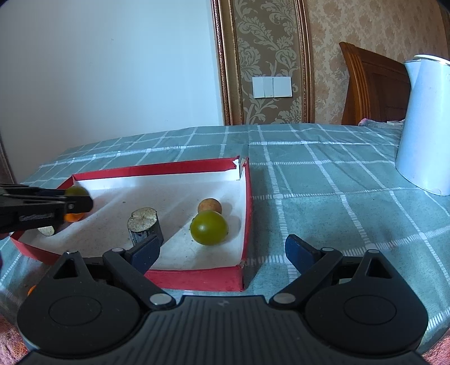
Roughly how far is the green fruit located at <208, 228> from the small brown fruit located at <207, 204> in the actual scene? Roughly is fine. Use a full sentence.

The distance of the green fruit located at <208, 228> from the small brown fruit located at <207, 204> is about 4 centimetres.

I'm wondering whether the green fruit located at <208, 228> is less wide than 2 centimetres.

no

